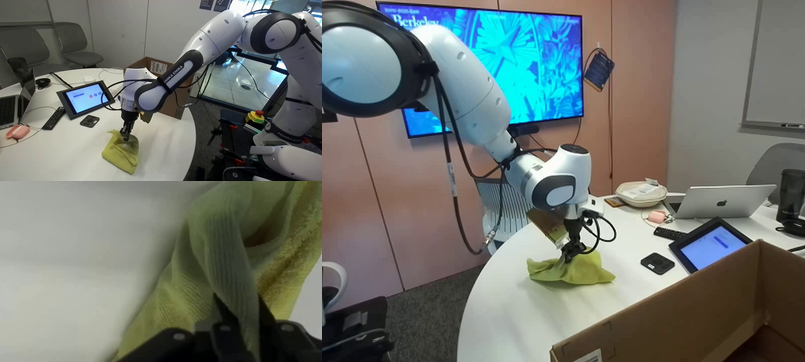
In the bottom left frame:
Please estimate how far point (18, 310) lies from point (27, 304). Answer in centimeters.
0.8 cm.
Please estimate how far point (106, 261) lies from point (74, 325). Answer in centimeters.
5.8 cm.
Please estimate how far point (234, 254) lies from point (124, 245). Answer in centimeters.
10.5 cm.
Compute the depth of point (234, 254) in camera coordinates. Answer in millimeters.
155 mm.
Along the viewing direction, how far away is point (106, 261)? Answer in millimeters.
242 mm.
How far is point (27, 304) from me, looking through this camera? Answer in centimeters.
24.4 cm.
